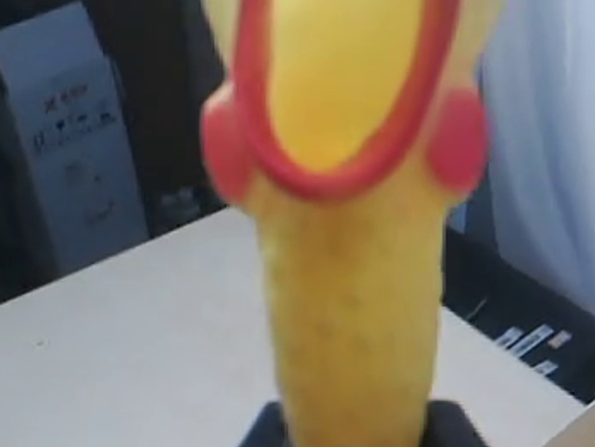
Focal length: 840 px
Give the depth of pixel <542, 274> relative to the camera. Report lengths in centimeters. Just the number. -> 118.1
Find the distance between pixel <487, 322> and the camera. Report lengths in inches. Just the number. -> 45.5
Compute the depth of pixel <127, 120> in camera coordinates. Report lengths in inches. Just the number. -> 73.8
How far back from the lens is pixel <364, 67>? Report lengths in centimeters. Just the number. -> 7.5
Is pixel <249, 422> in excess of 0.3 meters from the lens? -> yes
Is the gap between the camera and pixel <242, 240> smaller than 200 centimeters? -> yes
